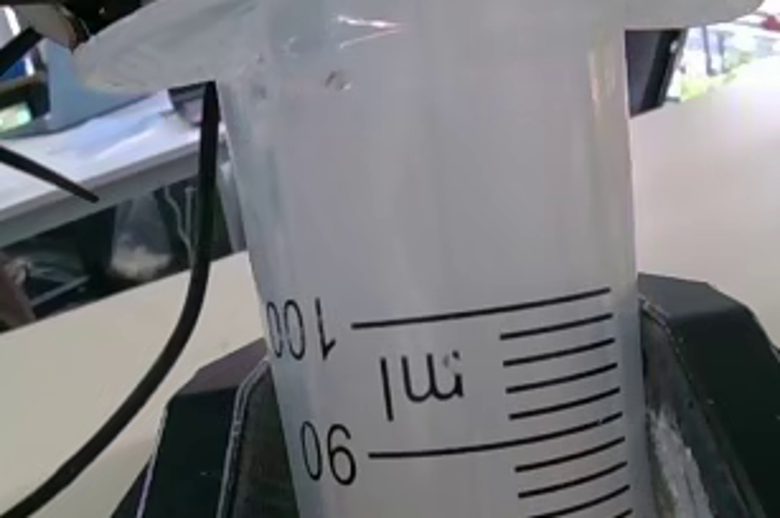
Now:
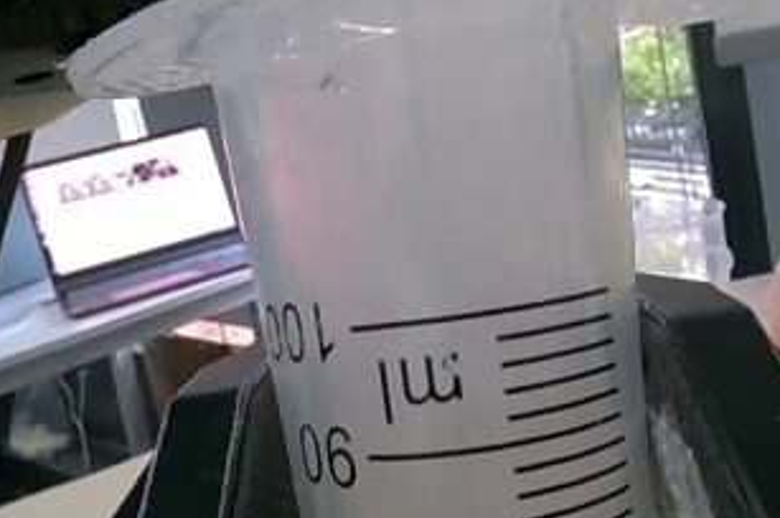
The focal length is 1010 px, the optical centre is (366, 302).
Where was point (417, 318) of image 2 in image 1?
moved
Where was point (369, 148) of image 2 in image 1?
moved
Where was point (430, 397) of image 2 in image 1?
moved
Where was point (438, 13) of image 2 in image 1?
moved
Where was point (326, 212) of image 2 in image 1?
moved
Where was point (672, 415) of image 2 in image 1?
on the gripper
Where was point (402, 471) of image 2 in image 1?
moved
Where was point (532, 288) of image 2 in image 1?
moved
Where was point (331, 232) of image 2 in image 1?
moved
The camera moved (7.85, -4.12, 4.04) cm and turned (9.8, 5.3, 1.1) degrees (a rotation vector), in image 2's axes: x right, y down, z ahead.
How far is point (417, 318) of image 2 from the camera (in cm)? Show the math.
Same point in image 1: it moved, so can't triangulate
Depth: about 7.6 cm
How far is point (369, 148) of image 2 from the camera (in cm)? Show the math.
Same point in image 1: it moved, so can't triangulate
Depth: about 7.6 cm
